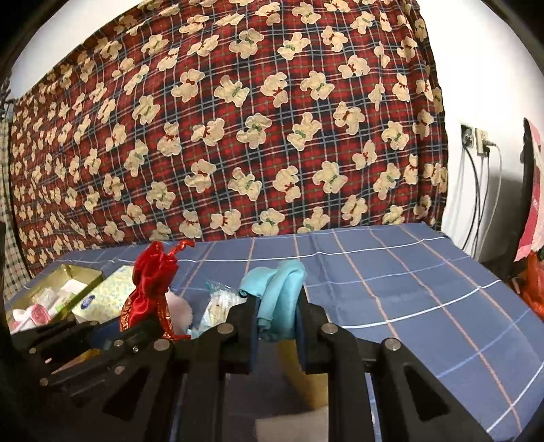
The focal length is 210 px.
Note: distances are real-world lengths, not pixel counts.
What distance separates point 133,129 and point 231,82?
239 mm

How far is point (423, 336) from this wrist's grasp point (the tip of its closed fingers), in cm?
18.2

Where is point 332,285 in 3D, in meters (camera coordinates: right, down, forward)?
(0.081, 0.072, 0.281)

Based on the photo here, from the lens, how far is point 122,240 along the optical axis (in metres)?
0.465

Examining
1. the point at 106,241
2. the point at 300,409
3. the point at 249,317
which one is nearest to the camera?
the point at 249,317

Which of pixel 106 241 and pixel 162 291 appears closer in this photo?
pixel 162 291

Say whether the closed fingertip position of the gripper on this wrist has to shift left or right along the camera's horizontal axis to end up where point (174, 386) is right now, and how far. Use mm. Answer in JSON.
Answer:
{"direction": "left", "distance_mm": 38}

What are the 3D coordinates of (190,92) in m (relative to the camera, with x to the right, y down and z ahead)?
(-0.172, -0.291, 0.331)

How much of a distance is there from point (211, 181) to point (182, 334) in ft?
1.046

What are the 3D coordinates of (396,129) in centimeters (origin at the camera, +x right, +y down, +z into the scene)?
(28.5, -24.5, 38.2)

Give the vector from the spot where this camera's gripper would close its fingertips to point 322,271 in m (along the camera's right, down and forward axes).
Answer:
(0.074, 0.022, 0.187)

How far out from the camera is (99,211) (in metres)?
0.418

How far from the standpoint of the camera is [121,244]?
1.544ft

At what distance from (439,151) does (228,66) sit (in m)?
0.516

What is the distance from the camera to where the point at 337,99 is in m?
0.362

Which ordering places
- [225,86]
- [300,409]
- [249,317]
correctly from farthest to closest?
[225,86], [300,409], [249,317]

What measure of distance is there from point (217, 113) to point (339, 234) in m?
0.363

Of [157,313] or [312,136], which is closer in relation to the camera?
[157,313]

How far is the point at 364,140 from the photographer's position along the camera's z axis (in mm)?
388

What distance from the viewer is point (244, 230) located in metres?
0.477

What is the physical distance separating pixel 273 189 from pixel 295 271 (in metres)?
0.357

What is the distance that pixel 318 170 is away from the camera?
42.5 centimetres

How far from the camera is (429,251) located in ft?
1.057

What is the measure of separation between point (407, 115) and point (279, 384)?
567 millimetres

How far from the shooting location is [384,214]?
1.511ft

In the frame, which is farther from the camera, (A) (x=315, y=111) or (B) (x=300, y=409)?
(A) (x=315, y=111)

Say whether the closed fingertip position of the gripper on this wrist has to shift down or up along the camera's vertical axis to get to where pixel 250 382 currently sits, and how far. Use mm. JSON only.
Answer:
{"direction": "down", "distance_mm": 97}
